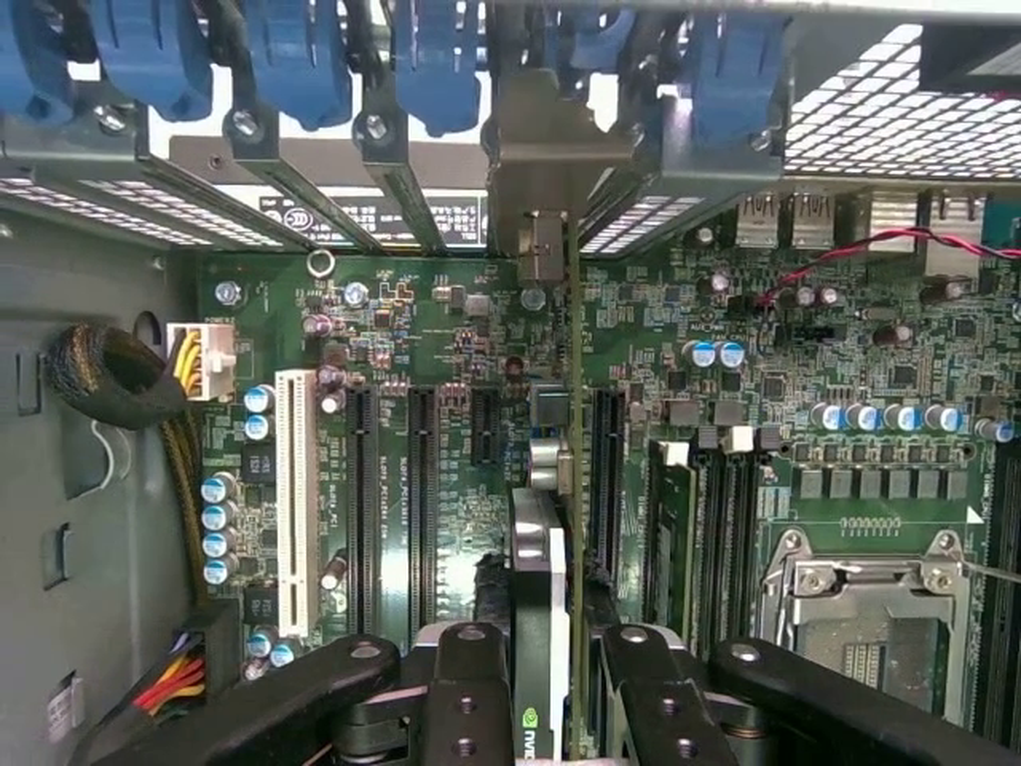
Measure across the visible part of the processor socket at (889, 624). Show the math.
Real size ≈ 7.7 cm
Edge pixels: (757, 619), (967, 627)
Size in pixels = √((967 - 757)² + (627 - 619)²) = 210 px
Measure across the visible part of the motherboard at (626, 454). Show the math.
Real size ≈ 27.4 cm
Edge pixels: (202, 410), (991, 492)
Size in pixels = √((991 - 202)² + (492 - 410)²) = 793 px
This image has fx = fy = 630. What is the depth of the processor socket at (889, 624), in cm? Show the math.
Distance from the camera = focal length × real size / size in pixels = 630 × 7.7 / 210 = 23.1 cm
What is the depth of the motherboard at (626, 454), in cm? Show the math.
Distance from the camera = focal length × real size / size in pixels = 630 × 27.4 / 793 = 21.8 cm
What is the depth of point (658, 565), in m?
0.212
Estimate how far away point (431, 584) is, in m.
0.215
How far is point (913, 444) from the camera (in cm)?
21.8
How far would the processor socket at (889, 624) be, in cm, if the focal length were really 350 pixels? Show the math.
Distance from the camera = focal length × real size / size in pixels = 350 × 7.7 / 210 = 12.8 cm
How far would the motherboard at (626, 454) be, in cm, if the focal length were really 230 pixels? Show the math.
Distance from the camera = focal length × real size / size in pixels = 230 × 27.4 / 793 = 7.9 cm
